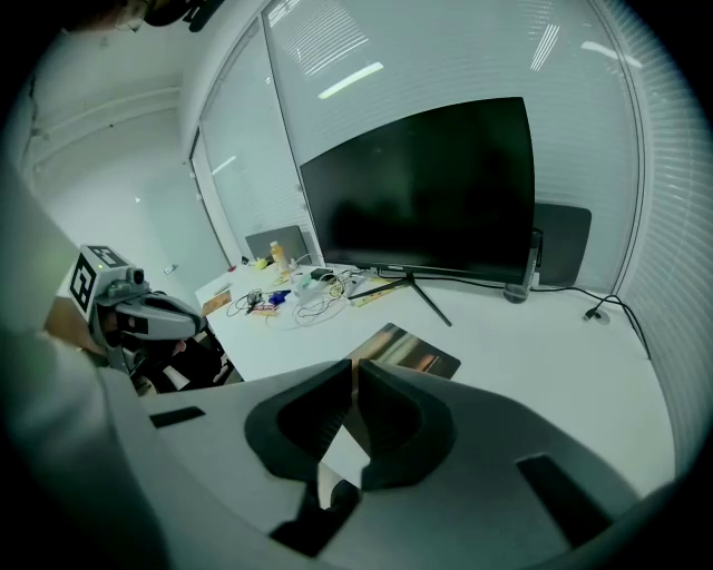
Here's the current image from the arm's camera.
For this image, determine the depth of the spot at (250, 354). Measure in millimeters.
439 mm.

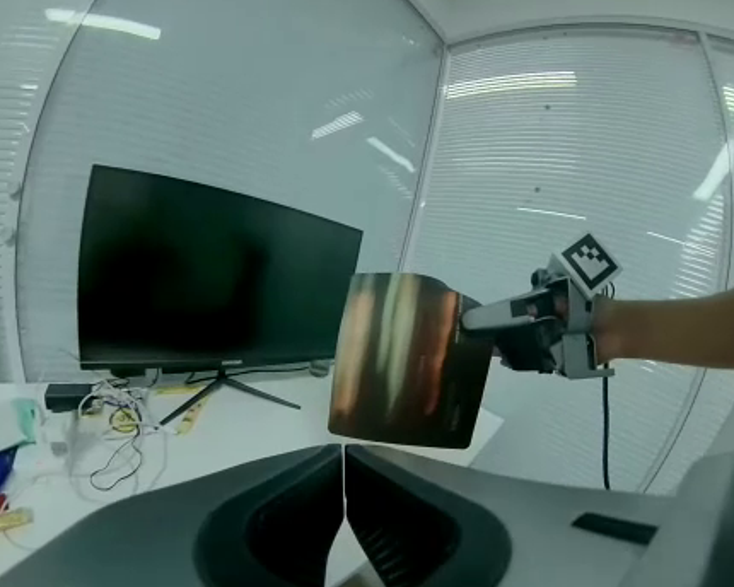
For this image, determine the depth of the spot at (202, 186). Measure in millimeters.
417 mm.

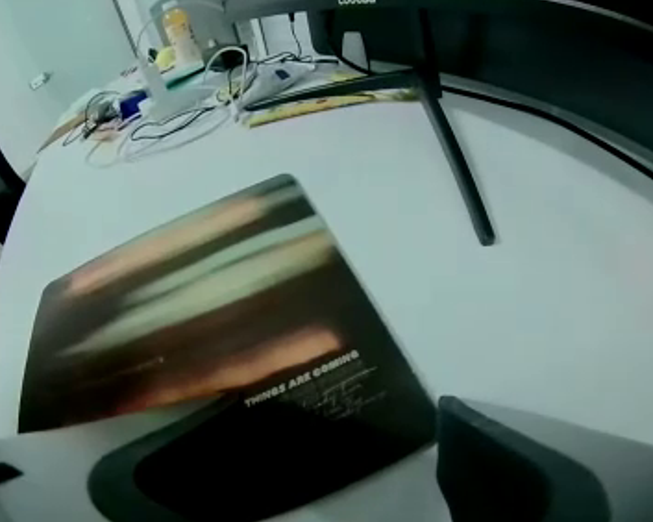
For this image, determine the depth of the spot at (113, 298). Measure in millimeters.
164 mm.

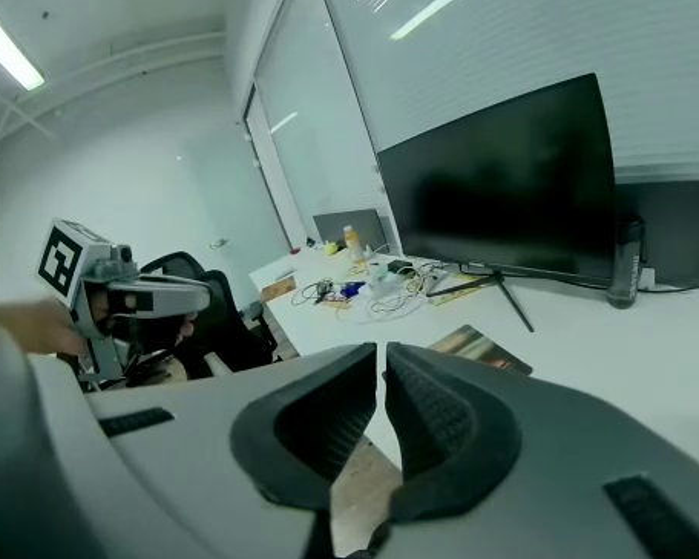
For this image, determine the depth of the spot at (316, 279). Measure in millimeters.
1220 mm.

